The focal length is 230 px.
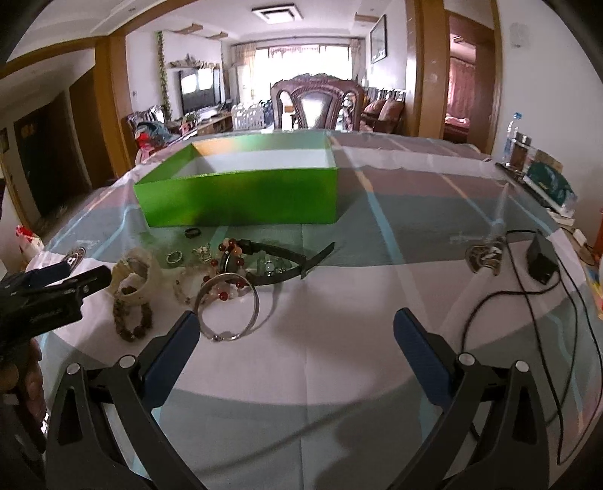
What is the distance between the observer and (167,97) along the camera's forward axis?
2859 millimetres

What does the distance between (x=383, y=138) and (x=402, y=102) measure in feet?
6.82

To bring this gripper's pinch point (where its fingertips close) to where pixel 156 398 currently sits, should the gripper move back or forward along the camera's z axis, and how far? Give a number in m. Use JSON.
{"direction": "back", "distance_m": 0.071}

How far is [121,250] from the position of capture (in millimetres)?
261

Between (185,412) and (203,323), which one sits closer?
(185,412)

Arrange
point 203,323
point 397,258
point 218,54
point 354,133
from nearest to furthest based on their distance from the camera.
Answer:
point 203,323, point 397,258, point 354,133, point 218,54

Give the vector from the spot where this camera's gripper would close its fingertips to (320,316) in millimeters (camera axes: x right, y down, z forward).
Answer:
(17, 23, 58)

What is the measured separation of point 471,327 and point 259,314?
0.637 feet

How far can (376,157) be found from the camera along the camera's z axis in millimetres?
453

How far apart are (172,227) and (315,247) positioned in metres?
0.20

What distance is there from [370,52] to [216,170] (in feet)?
17.14

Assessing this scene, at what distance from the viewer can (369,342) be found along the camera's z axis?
0.17m

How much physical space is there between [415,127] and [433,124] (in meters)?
0.20

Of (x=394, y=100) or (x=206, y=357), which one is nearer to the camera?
(x=206, y=357)

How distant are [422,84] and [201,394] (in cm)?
248.8

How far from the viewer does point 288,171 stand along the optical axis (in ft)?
0.79

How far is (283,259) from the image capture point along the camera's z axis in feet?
0.79

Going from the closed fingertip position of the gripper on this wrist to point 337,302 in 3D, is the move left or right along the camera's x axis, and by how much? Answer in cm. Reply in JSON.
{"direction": "right", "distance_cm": 3.3}

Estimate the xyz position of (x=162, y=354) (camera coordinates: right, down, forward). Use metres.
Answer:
(-0.051, 0.041, 0.070)

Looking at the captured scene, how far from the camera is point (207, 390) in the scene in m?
0.14

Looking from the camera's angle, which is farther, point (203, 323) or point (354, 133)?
point (354, 133)

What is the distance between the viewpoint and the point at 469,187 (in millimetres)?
384

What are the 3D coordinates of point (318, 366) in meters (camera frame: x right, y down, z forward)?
(0.015, 0.088, 0.153)

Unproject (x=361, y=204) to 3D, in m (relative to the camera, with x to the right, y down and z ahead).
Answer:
(0.091, -0.059, 0.324)

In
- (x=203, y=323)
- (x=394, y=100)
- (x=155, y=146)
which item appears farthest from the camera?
(x=155, y=146)

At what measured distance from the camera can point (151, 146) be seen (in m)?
2.41

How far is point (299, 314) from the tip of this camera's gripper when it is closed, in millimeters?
64
